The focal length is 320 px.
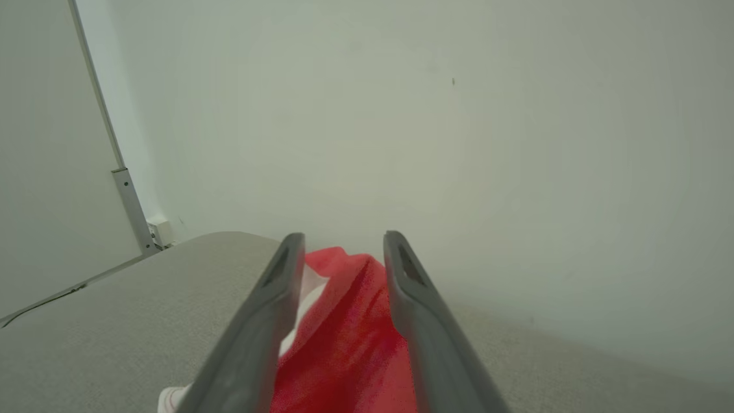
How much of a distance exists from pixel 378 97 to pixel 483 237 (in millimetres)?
281

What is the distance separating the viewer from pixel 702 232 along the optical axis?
1.181 feet

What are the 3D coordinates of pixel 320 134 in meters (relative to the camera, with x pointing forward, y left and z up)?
(0.613, 0.088, 0.135)

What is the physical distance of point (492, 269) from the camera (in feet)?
1.663

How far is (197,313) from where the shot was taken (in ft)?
1.093

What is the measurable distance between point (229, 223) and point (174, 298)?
488 mm

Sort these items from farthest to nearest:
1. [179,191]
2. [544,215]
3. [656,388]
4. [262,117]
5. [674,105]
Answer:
1. [179,191]
2. [262,117]
3. [544,215]
4. [674,105]
5. [656,388]

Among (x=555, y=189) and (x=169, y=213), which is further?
(x=169, y=213)

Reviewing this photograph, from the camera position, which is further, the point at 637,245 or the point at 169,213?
the point at 169,213

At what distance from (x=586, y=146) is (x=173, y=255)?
591mm

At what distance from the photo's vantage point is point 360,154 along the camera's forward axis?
0.582m

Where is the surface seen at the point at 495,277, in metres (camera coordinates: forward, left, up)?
(0.506, -0.205, -0.113)

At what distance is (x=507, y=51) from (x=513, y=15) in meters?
0.040

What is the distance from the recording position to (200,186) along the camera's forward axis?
0.844m

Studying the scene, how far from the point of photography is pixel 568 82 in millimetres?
398

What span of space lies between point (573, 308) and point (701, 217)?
0.606 feet

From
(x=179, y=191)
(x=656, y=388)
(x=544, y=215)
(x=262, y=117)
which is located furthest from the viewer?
(x=179, y=191)

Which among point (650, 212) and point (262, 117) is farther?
point (262, 117)

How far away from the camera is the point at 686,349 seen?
15.33 inches

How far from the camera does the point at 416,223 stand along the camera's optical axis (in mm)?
561

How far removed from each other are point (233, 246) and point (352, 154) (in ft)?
0.855

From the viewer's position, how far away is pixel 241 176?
29.73 inches

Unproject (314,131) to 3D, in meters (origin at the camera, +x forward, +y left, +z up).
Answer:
(0.619, 0.100, 0.142)
